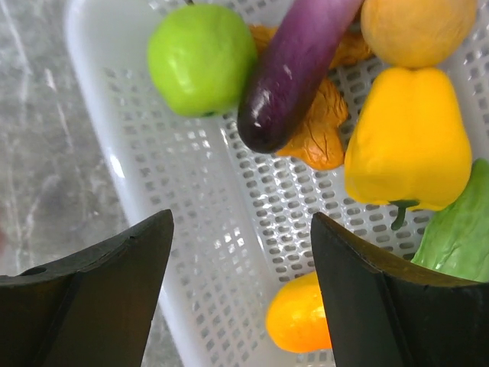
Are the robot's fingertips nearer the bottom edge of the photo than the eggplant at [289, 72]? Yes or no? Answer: Yes
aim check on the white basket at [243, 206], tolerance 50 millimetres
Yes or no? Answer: No
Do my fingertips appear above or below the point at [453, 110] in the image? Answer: Below
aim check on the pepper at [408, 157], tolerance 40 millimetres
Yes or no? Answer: No
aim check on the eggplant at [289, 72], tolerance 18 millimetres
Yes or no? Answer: No
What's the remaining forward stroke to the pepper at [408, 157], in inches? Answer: 1.6
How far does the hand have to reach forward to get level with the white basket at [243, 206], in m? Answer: 0.085
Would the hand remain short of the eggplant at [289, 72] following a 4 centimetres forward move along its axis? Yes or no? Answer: Yes
